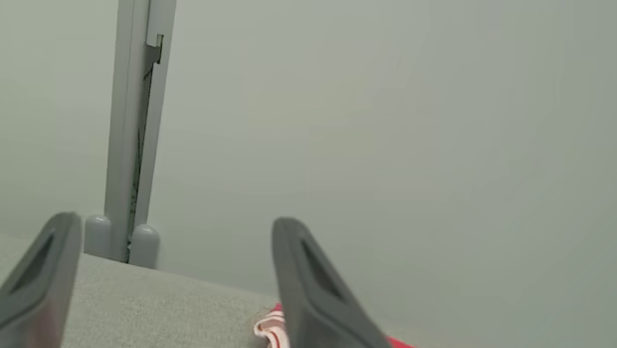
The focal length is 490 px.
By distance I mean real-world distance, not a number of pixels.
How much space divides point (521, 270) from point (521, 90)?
233 mm

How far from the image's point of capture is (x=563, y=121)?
2.016ft

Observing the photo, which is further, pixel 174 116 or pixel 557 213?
pixel 557 213

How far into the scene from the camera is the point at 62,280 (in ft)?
0.262

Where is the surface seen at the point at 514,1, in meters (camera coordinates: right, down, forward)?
(0.201, -0.174, 0.564)

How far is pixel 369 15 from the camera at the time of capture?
562 mm

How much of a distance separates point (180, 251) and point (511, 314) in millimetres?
449

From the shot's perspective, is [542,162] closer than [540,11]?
No

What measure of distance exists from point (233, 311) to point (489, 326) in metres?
0.474

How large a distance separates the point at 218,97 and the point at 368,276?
31.4 cm

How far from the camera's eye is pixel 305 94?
59.0cm

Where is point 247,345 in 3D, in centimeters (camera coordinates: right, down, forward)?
(-4.1, 11.7, 32.6)

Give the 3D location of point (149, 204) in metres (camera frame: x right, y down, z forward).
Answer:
(-0.216, 0.041, 0.640)

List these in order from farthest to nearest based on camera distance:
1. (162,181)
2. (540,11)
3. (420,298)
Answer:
(420,298) → (162,181) → (540,11)

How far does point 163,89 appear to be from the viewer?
0.582 metres

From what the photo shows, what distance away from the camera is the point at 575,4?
56.9 cm

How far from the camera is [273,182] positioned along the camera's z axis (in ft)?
2.072

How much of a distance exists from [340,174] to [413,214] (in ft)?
0.345

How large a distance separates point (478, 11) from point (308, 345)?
1.795 ft

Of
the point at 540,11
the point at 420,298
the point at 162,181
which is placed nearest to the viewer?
the point at 540,11

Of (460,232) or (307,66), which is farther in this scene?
(460,232)

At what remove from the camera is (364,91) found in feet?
1.944

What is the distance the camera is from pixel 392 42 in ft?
1.882
